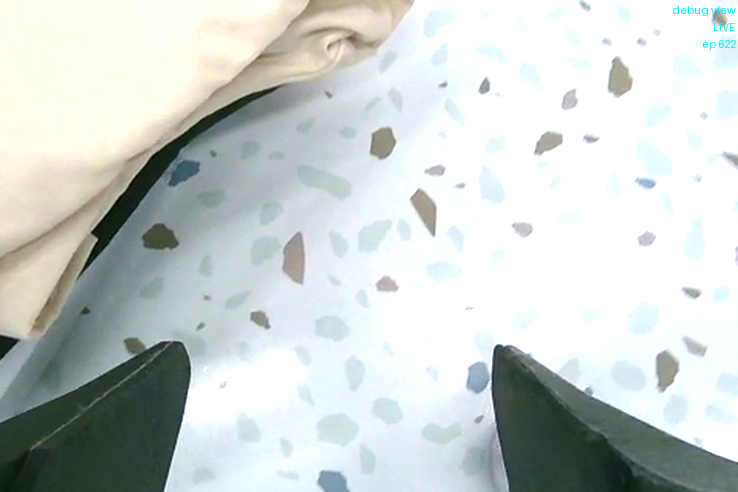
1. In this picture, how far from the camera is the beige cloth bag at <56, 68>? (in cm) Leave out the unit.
17.7
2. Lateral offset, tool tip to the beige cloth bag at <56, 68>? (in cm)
left 8.5
